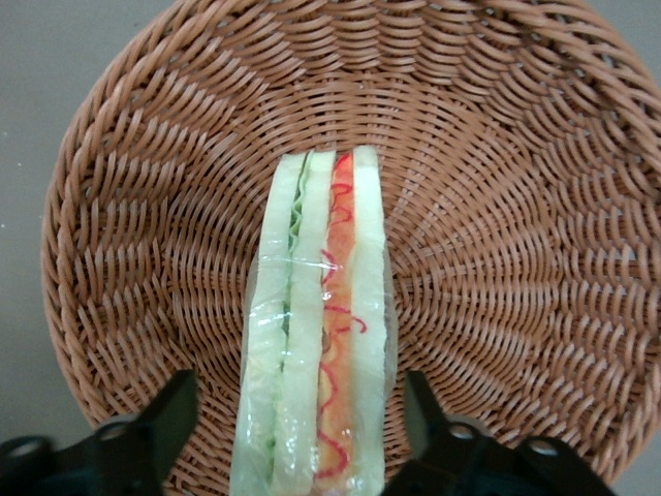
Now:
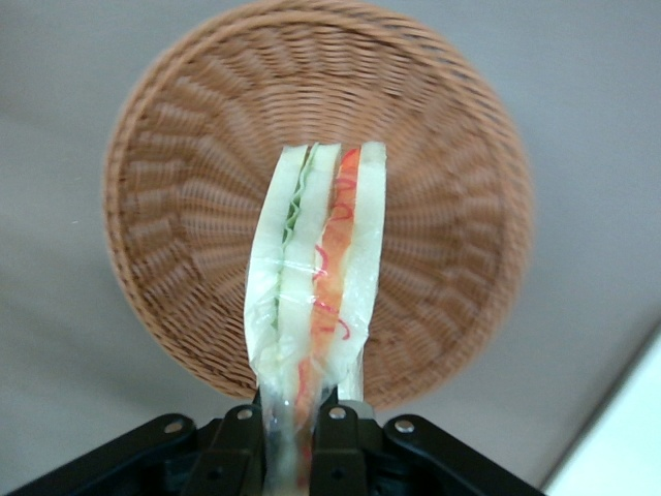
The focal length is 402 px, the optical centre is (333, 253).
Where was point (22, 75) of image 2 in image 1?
out of view
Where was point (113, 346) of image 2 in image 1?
[25, 411]
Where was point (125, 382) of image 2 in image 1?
hidden
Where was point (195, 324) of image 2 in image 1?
hidden
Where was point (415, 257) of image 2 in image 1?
[489, 349]
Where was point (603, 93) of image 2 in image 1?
out of view
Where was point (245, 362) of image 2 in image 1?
[223, 469]
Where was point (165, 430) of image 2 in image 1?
on the gripper
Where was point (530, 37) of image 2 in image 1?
out of view
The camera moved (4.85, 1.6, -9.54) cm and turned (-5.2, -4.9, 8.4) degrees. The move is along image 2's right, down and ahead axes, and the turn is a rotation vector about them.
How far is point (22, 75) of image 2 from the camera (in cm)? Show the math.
In image 1: out of view, so can't triangulate
Depth ≈ 31.1 cm
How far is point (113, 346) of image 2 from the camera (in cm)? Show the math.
In image 1: (25, 411)
Lens distortion: small
Corrected for the turn = (25, 411) rotated by (5.2, 4.9, -8.4) degrees = (106, 400)
Parallax in y = 400 − 346 = 54 px
Pixels from centre = 400 − 253 = 147 px
Depth = (focal length × move down − pixels from centre × move ahead) ÷ parallax = (402 × 1.6 − 147 × (-9.54)) ÷ 54 = (643.2 − (-1402.38)) ÷ 54 = 2045.58 ÷ 54 = 37.9 cm
